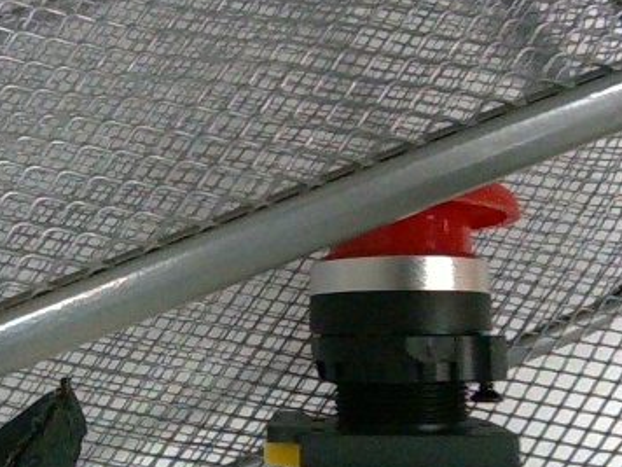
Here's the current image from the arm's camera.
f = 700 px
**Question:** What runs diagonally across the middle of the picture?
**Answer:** A grey metal bar

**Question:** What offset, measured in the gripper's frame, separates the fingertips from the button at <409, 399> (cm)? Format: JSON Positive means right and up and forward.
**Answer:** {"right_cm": 0.8, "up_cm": -0.1, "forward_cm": 0.1}

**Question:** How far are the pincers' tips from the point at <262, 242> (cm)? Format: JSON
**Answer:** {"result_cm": 2.6}

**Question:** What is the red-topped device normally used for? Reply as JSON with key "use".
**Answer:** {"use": "pressing to stop a machine in an emergency"}

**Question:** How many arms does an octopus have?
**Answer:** Eight arms

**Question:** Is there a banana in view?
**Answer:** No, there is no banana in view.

